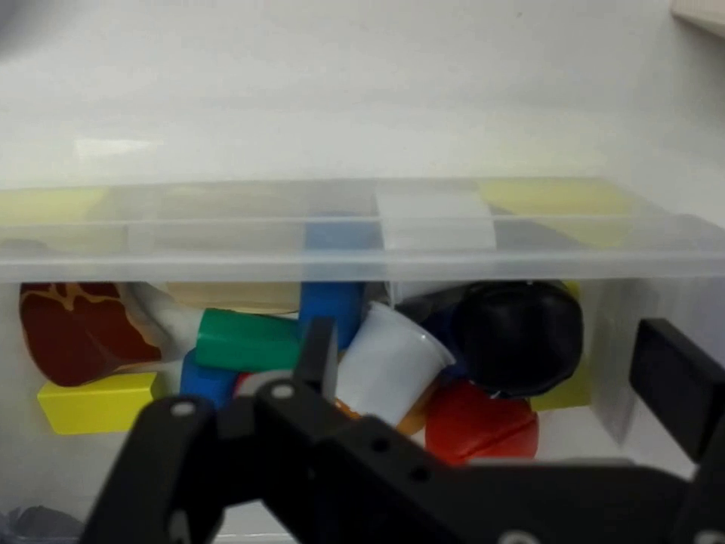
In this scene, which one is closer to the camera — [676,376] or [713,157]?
[676,376]

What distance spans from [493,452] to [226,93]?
8.14 inches

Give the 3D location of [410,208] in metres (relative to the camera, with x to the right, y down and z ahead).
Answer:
(0.019, -0.026, 0.223)

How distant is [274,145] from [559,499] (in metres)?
0.187

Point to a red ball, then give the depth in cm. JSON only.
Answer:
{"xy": [479, 422], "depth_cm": 27.0}

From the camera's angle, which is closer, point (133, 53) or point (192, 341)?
point (133, 53)

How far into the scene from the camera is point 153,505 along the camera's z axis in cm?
8.5

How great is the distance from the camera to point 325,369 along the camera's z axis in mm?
131

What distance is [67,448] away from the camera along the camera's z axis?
323 mm

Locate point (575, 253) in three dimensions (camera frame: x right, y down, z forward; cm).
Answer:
(5.6, -0.5, 14.5)

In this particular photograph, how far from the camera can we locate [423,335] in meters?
0.254

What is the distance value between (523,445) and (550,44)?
0.188 metres

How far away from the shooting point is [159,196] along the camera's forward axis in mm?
233

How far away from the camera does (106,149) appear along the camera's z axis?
0.782ft

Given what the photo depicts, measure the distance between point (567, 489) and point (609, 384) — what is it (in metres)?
0.203

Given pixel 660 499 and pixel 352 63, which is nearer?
pixel 660 499

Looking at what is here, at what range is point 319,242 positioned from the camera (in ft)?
0.520

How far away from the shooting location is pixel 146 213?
22.0 centimetres

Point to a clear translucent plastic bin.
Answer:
(344, 267)
